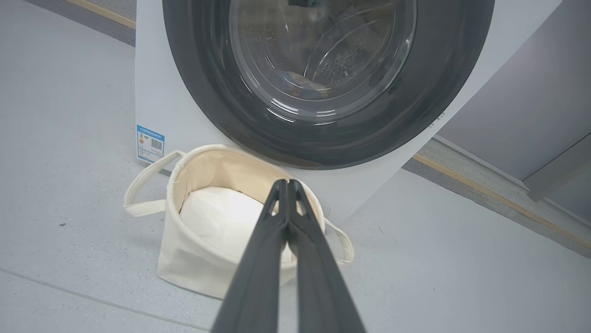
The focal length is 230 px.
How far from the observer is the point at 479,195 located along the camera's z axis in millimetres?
1393

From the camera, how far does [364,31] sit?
1.188 feet

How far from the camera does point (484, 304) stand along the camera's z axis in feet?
2.665

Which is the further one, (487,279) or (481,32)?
(487,279)

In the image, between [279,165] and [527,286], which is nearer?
[279,165]

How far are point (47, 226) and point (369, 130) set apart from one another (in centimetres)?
67.2

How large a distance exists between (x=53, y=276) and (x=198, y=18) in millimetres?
519

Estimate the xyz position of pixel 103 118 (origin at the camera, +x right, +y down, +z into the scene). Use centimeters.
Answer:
(-58.7, -14.8, 67.6)

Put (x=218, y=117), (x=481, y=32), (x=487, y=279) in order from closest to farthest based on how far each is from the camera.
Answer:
1. (x=481, y=32)
2. (x=218, y=117)
3. (x=487, y=279)

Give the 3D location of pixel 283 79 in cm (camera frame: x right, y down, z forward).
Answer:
(-2.2, -16.7, 43.4)

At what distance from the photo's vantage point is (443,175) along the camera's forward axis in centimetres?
131.4

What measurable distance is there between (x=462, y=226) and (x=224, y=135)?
48.73 inches

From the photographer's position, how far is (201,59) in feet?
1.208

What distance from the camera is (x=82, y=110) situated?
66.4 centimetres

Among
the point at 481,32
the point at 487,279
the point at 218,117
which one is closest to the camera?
the point at 481,32

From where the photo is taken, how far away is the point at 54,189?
49.2 centimetres

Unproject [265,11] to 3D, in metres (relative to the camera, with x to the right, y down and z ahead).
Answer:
(-0.049, -0.255, 0.364)

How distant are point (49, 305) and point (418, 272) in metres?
0.950

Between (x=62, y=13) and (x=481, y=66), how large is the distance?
1.550 meters

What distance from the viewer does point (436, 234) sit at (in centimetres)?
98.8

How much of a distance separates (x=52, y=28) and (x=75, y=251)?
3.363 ft

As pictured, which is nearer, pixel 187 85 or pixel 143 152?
pixel 187 85

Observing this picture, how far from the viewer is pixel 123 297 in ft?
1.371
